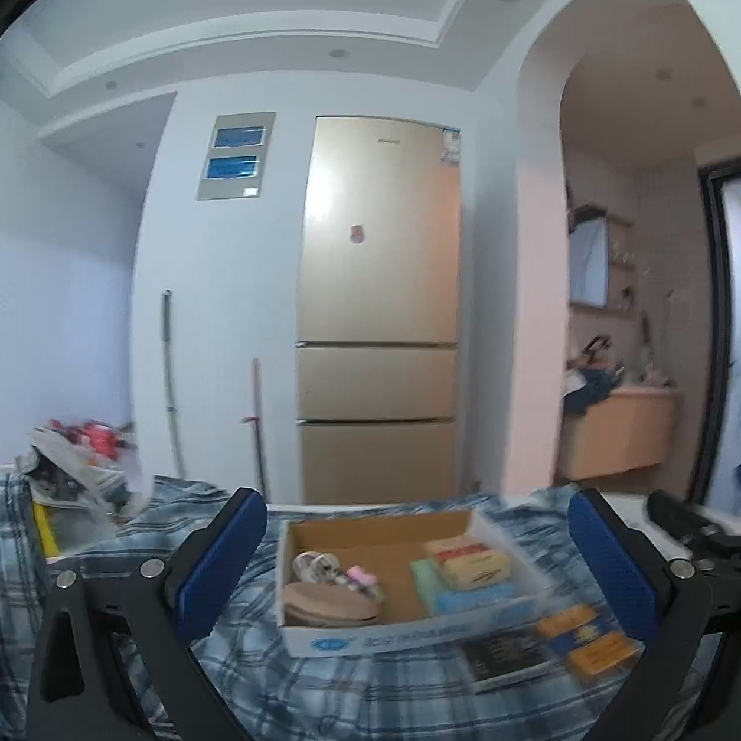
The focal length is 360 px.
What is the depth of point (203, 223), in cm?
137.1
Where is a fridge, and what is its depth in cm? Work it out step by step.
Position in the image: (377, 289)
Edges: (298, 309), (457, 312)
Apparent span = √((457 − 298)² + (312 − 309)²) = 159 px
Actual span ≈ 51.6 cm
Distance = focal length × actual span ÷ apparent span = 360 × 51.6 ÷ 159 = 116.8 cm
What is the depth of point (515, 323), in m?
1.329
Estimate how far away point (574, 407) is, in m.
1.428
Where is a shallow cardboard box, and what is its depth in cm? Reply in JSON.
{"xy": [384, 544], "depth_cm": 41.8}
